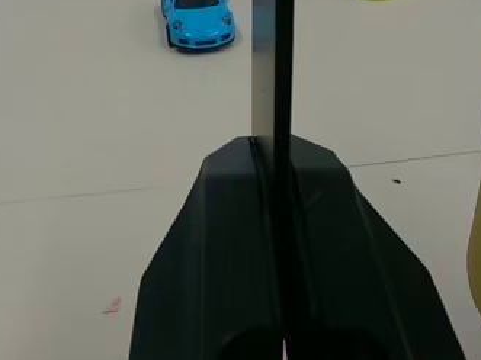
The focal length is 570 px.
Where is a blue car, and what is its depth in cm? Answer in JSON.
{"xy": [195, 7], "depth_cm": 39.9}
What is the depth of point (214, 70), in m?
0.356
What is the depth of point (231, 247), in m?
0.066
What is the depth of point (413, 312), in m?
0.062
